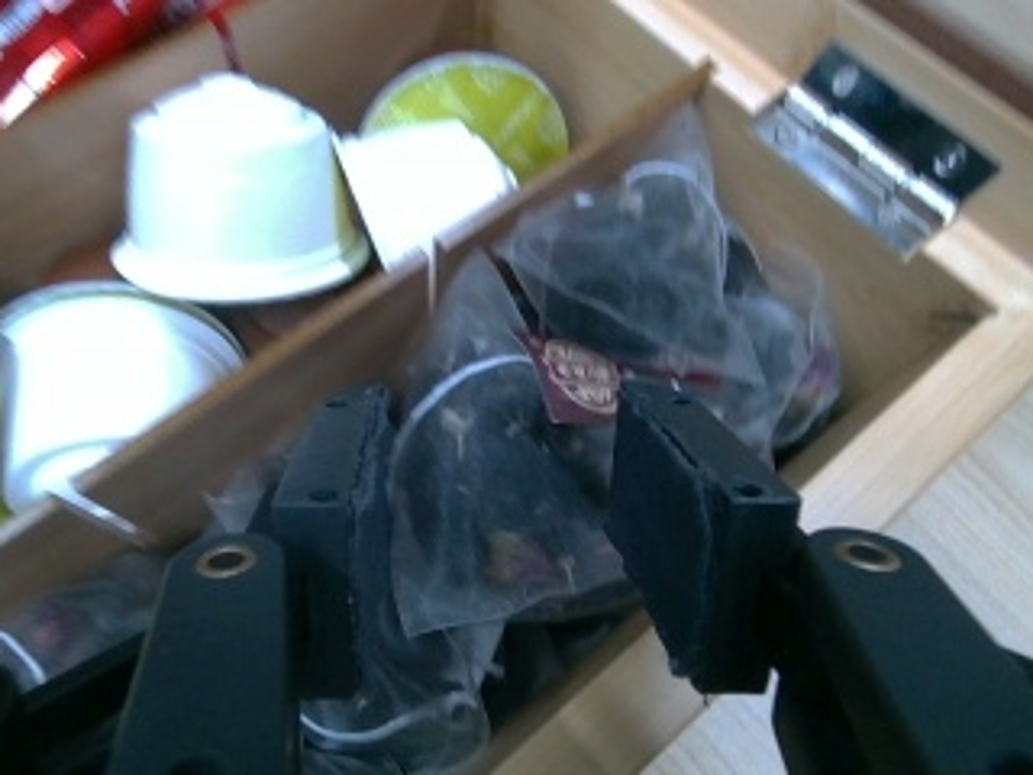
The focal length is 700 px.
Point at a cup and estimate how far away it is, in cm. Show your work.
Pixel: (243, 234)
Edges: (238, 75), (238, 301)
Span in the image = 301 - 75 = 226 px
Physical span: about 4.5 cm
Distance = focal length * physical span / span in the image = 700 * 4.5 / 226 = 13.9 cm
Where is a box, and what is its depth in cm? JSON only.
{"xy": [957, 321], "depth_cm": 12.4}
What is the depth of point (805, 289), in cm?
14.3
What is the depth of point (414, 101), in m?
0.155
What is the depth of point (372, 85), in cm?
17.3
